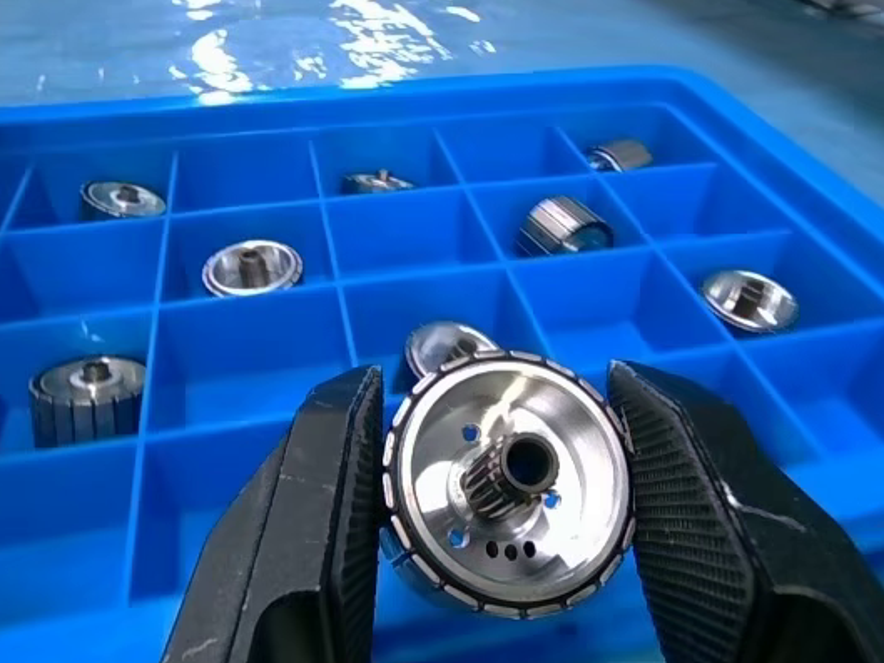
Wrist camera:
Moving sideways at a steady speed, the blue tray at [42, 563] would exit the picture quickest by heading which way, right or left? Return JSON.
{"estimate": "left"}
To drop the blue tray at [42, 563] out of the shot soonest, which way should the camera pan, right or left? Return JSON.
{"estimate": "right"}
